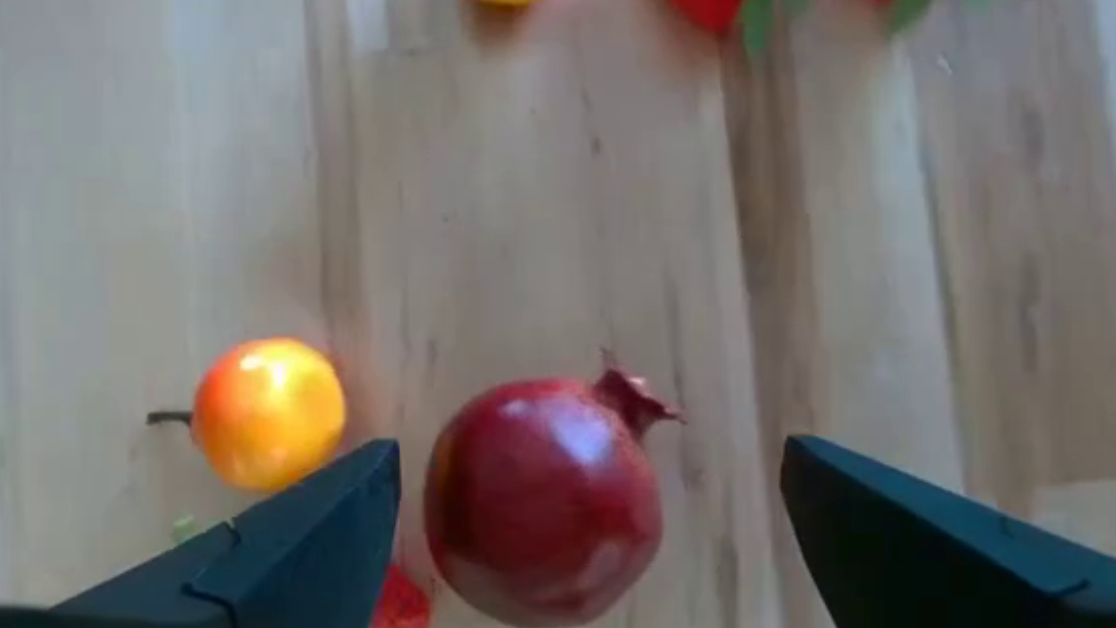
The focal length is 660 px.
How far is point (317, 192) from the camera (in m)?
0.156
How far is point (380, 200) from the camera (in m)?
0.156
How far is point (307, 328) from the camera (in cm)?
15.4
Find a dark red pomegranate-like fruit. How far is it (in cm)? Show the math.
Location: (543, 501)
Edge pixels: (523, 627), (564, 381)
Span in pixels = sqrt((564 - 523)^2 + (627 - 381)^2) = 249 px
Physical span: about 4.4 cm
Distance from the camera = focal length * physical span / span in pixels = 660 * 4.4 / 249 = 11.7 cm
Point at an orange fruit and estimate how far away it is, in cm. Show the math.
Location: (267, 412)
Edge pixels: (205, 454), (334, 368)
Span in pixels = sqrt((334 - 205)^2 + (454 - 368)^2) = 155 px
Physical span: about 3.1 cm
Distance from the camera = focal length * physical span / span in pixels = 660 * 3.1 / 155 = 13.2 cm
